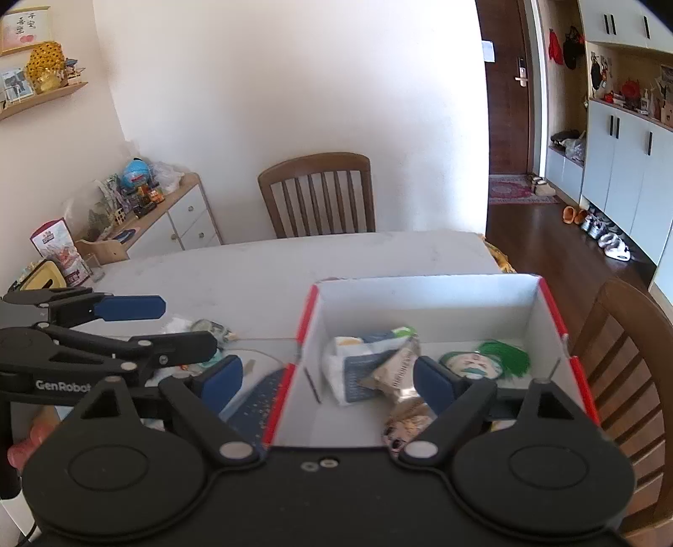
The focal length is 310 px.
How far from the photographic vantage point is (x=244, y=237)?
4.860ft

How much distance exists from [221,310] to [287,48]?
3.352 feet

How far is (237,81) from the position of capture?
1.02 meters

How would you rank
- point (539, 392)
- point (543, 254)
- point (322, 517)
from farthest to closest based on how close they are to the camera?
point (543, 254)
point (539, 392)
point (322, 517)

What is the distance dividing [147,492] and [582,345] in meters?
0.70

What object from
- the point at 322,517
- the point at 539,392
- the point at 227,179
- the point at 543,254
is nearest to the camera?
the point at 322,517

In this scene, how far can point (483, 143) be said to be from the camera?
1084 millimetres

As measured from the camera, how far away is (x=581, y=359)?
486 millimetres

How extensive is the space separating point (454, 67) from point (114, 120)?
1.51m

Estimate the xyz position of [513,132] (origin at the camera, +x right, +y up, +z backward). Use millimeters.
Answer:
(1709, 1452, -2299)

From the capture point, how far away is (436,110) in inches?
40.68

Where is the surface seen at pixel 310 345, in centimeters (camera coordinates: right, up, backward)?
(-2.1, -6.1, -33.3)

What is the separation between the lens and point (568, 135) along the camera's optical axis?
1920mm

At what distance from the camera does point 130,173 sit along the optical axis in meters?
1.13

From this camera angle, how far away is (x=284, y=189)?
1.23m

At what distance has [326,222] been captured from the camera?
1326 millimetres

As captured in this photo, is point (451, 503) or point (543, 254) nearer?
point (451, 503)

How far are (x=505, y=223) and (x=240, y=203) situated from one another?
70.25 inches

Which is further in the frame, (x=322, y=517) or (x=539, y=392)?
(x=539, y=392)

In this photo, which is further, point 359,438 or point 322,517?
point 359,438

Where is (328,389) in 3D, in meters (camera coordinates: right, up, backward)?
(-0.003, -0.124, -0.373)

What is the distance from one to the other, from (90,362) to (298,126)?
48.60 inches

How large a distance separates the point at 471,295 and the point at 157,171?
4.527 feet
